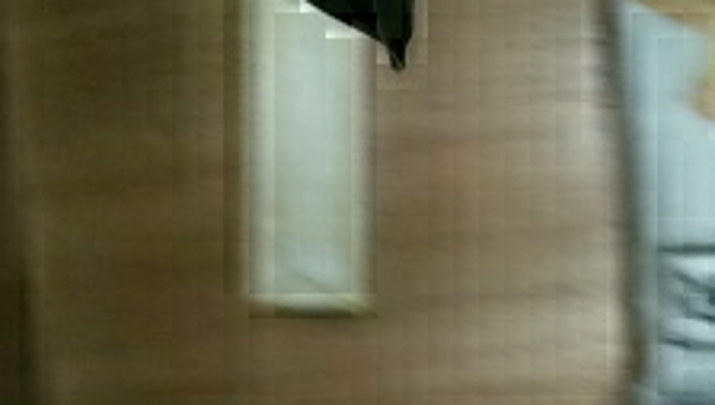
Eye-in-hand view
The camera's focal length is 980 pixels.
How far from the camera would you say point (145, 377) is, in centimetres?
30.7 cm

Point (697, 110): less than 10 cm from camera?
no

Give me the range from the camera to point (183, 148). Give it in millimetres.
311 mm

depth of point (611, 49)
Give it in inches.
11.6 in

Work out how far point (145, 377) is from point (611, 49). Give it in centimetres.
17.4 cm

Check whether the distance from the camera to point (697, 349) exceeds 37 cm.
no

